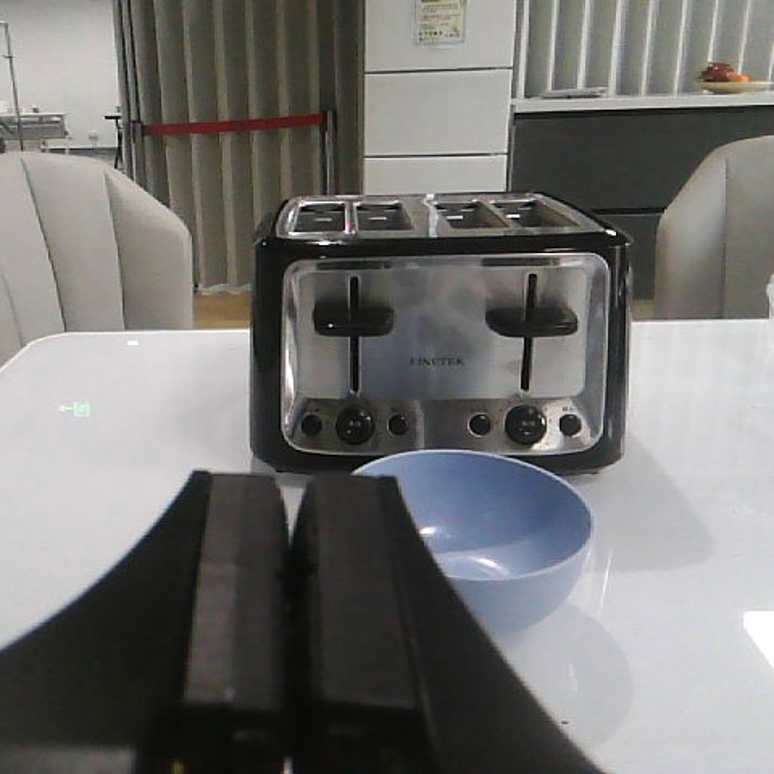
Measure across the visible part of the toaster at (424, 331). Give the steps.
Actual size: about 24.8 cm
Edges: (252, 331), (628, 333)
Size in the image = sqrt((628 - 252)^2 + (333 - 331)^2) = 376 px
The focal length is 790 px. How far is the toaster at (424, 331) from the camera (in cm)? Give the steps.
Distance from the camera = focal length * actual size / size in the image = 790 * 24.8 / 376 = 52.1 cm
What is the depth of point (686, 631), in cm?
40.9
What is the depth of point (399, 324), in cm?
52.8
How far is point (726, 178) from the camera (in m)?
1.598
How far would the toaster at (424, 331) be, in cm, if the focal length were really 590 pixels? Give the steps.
Distance from the camera = focal length * actual size / size in the image = 590 * 24.8 / 376 = 38.9 cm
